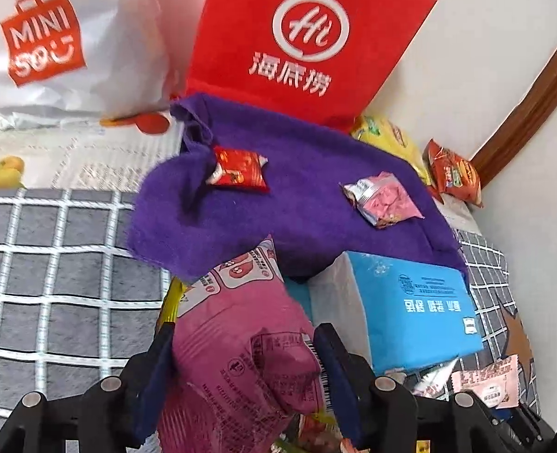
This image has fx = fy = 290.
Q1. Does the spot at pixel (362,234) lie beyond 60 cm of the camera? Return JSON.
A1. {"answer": false}

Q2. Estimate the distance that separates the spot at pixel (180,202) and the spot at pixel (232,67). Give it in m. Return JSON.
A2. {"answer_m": 0.191}

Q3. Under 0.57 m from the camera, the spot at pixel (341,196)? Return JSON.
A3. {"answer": true}

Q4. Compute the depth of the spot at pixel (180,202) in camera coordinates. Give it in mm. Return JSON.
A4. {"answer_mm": 186}

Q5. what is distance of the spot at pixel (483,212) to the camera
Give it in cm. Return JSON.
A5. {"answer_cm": 60.7}

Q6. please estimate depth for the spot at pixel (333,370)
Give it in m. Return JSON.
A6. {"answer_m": 0.084}

